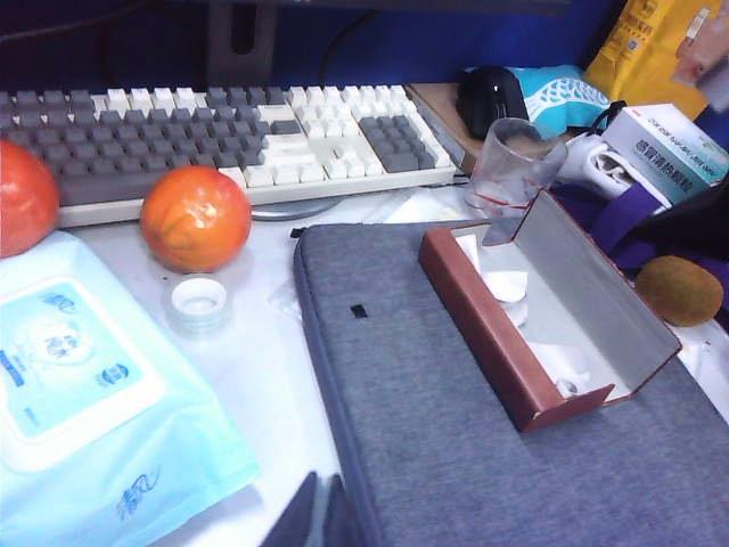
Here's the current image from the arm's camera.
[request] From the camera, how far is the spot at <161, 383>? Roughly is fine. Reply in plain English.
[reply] The spot at <161, 383> sits 28 cm from the camera.
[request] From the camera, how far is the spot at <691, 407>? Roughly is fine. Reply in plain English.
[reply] The spot at <691, 407> sits 37 cm from the camera.
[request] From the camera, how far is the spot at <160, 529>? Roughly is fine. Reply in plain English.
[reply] The spot at <160, 529> sits 25 cm from the camera.
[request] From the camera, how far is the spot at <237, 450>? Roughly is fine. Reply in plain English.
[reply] The spot at <237, 450> sits 28 cm from the camera.
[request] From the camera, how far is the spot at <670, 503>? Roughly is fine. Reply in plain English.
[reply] The spot at <670, 503> sits 32 cm from the camera.
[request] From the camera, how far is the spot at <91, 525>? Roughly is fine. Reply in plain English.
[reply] The spot at <91, 525> sits 23 cm from the camera.
